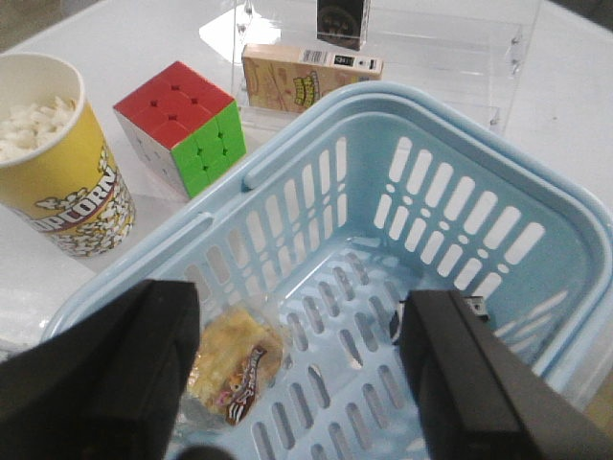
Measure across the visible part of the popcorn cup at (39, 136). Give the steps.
Physical size: about 20.3 cm
Opposite edges: (5, 54), (90, 258)
Size in the image = sqrt((90 - 5)^2 + (258 - 54)^2) = 221 px
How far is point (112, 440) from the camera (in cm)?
7.2
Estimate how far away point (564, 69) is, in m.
0.62
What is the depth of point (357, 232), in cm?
49.0
